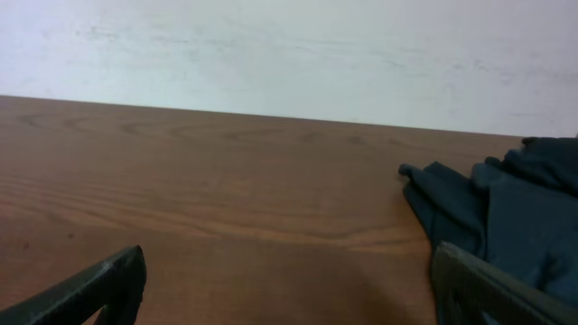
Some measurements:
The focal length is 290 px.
The navy cloth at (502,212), relative to the gripper: left side or right side?
Answer: right
how far ahead along the gripper direction is the navy cloth
Answer in cm.
Answer: 19.2 cm
